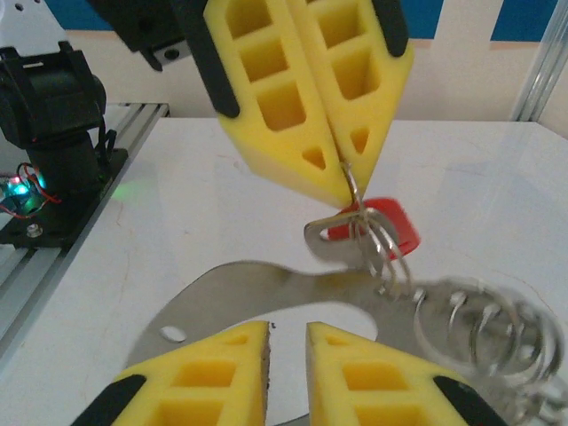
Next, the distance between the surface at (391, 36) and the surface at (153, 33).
7.7cm
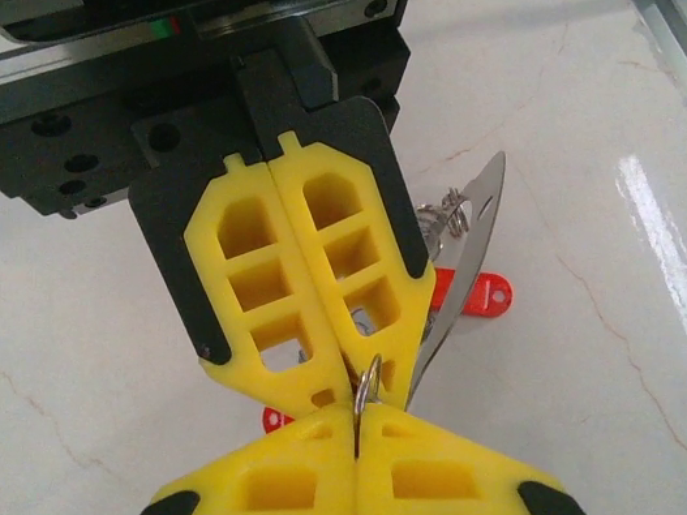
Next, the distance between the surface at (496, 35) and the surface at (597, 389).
20.6cm
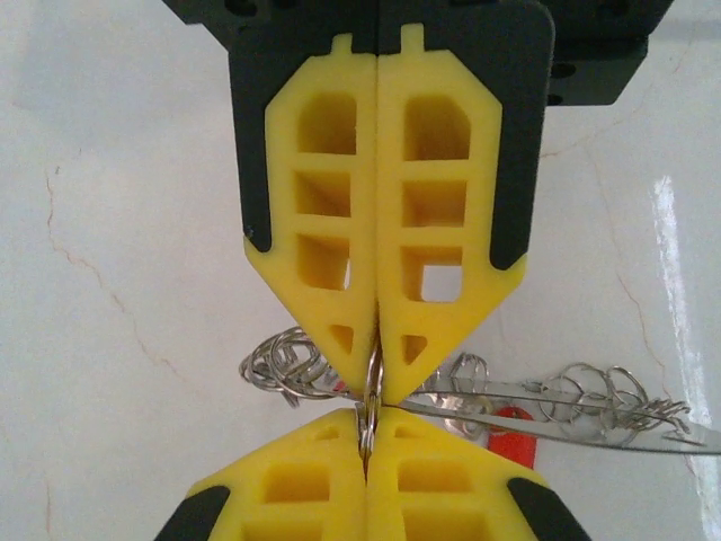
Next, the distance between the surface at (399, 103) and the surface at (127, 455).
28.3cm
